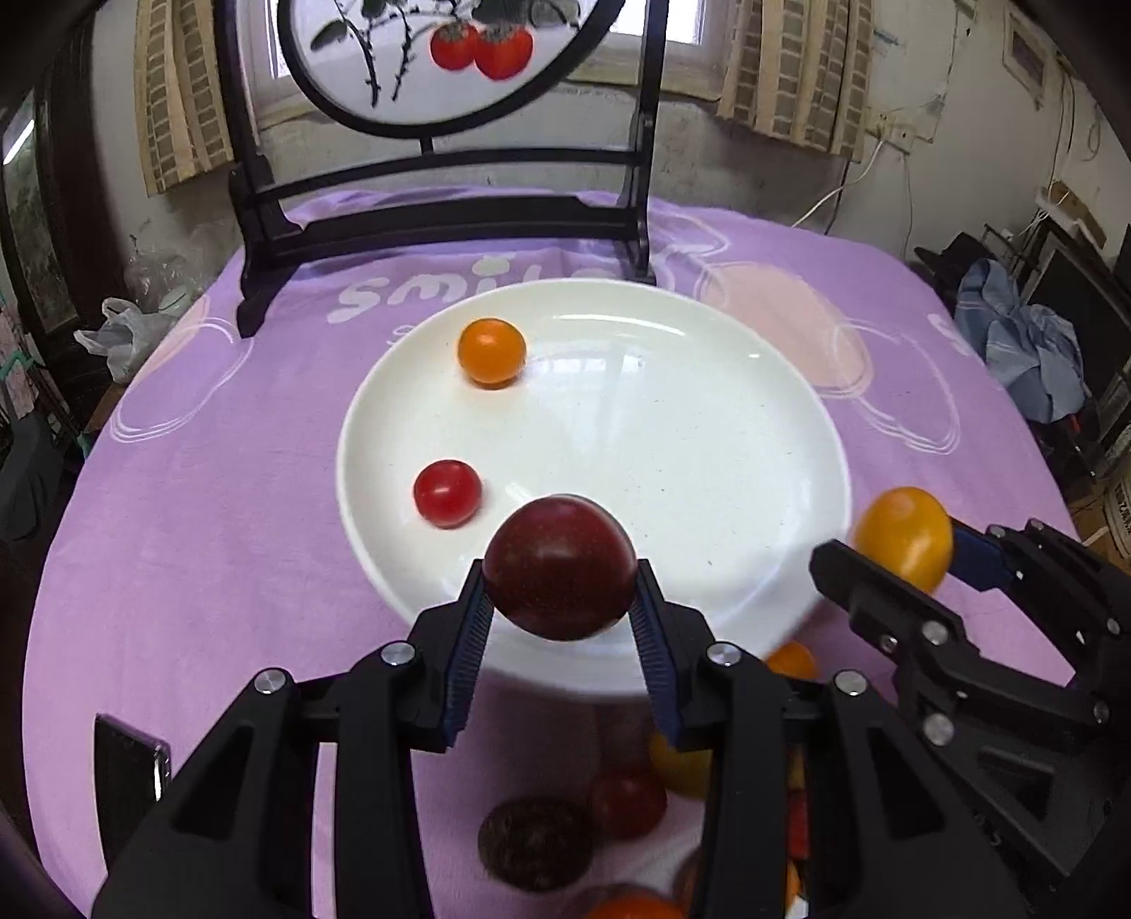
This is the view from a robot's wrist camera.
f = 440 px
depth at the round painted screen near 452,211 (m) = 0.31
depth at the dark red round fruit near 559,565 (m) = 0.10
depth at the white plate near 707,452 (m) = 0.23
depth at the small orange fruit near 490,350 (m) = 0.23
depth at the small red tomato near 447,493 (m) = 0.18
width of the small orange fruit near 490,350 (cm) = 4
